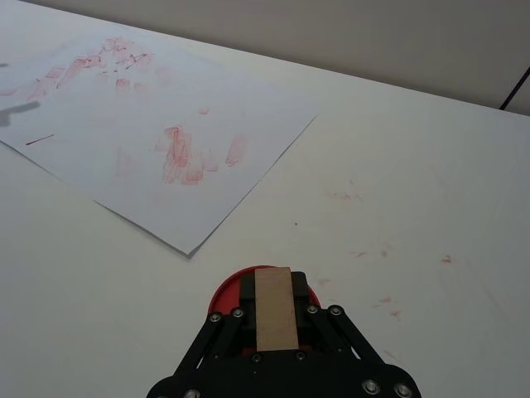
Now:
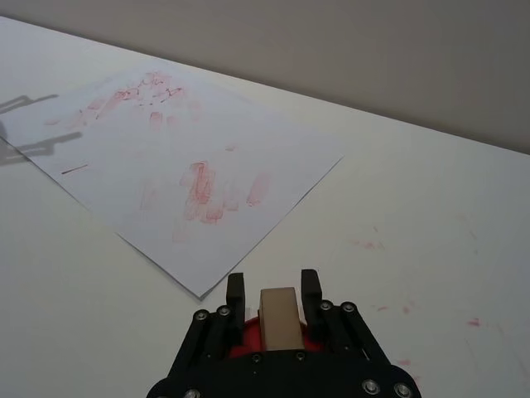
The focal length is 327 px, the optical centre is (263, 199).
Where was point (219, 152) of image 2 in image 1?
[192, 116]
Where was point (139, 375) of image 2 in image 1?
[133, 332]
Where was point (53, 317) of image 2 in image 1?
[35, 287]
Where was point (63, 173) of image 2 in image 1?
[27, 144]
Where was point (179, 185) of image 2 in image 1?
[154, 150]
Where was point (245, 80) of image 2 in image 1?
[213, 45]
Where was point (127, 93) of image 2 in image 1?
[88, 60]
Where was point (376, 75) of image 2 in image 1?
[345, 33]
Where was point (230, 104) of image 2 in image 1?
[200, 68]
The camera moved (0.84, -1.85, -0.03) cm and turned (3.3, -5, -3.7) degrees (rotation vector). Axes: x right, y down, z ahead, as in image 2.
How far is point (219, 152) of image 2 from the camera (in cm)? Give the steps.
In image 1: (192, 116)
Lens distortion: small
Corrected for the turn = (192, 116) rotated by (-3.3, 5, 3.7) degrees = (227, 133)
Shift in y = 133 - 152 = -19 px
Pixels from centre = 133 - 199 = -66 px
Depth = (focal length * move down - pixels from centre * move ahead) / shift = (327 * (-1.85) - (-66) * (-0.03)) / (-19) = (-604.95 - 1.98) / (-19) = -606.93 / (-19) = 31.9 cm
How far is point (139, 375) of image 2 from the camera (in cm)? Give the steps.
In image 1: (133, 332)
Lens distortion: small
Corrected for the turn = (133, 332) rotated by (-3.3, 5, 3.7) degrees = (154, 342)
Shift in y = 342 - 375 = -33 px
Pixels from centre = 342 - 199 = 143 px
Depth = (focal length * move down - pixels from centre * move ahead) / shift = (327 * (-1.85) - 143 * (-0.03)) / (-33) = (-604.95 - (-4.29)) / (-33) = -600.66 / (-33) = 18.2 cm
